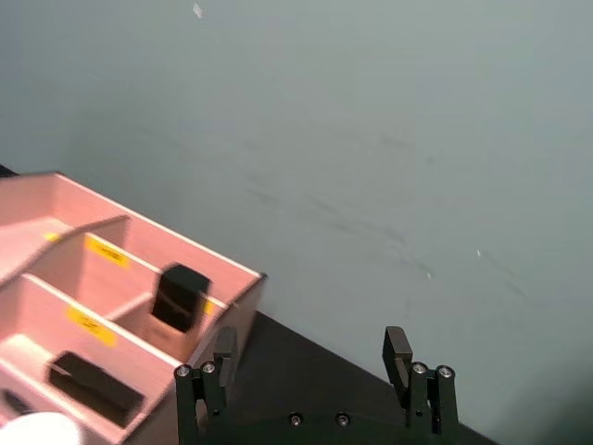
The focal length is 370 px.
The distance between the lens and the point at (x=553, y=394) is 43.1 centimetres.
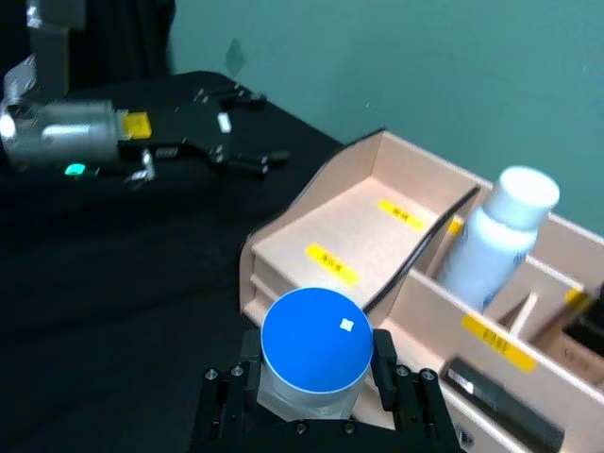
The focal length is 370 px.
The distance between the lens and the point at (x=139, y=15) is 79.4 centimetres.
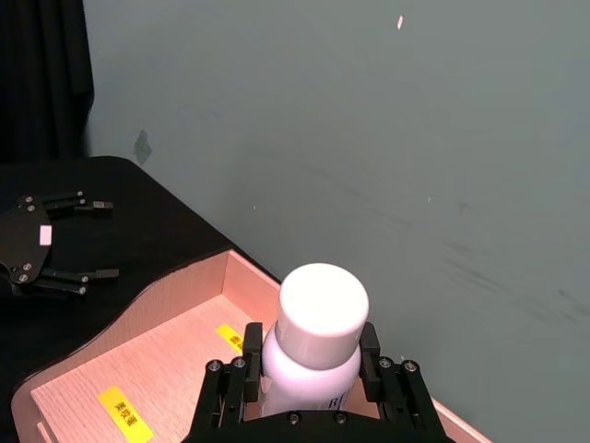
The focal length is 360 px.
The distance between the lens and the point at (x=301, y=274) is 14.1 centimetres.
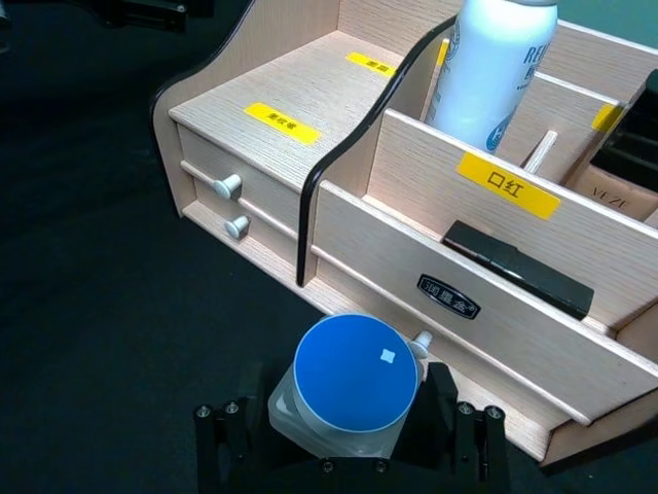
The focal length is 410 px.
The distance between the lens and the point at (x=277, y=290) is 25.8 centimetres.
